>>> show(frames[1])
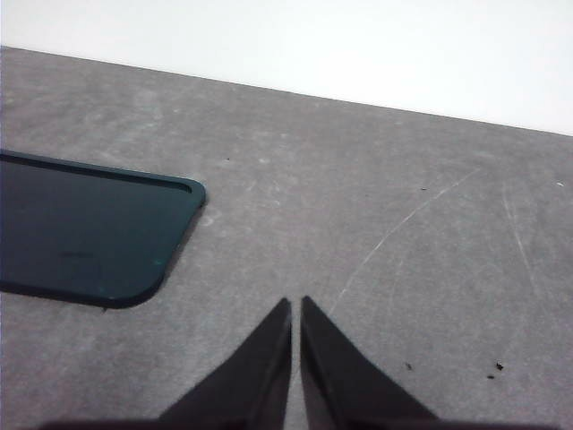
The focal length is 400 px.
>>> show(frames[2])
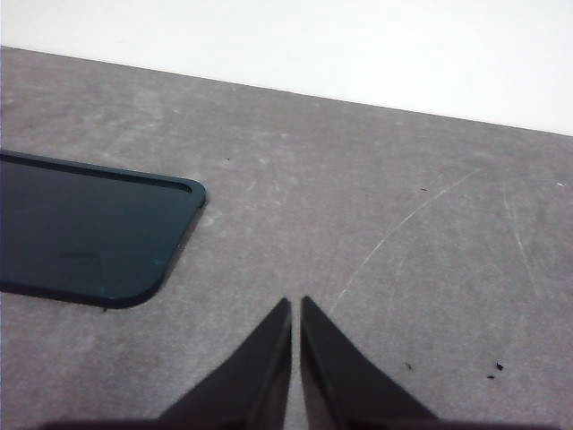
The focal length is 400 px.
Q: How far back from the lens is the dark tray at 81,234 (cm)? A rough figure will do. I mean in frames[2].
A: Roughly 31 cm from the viewpoint.
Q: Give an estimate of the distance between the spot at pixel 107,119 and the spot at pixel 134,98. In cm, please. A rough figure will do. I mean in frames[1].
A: ~8 cm
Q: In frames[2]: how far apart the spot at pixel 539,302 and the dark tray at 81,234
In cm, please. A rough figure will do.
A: Around 36 cm.
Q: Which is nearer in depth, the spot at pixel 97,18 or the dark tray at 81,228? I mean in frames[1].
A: The dark tray at 81,228 is nearer.
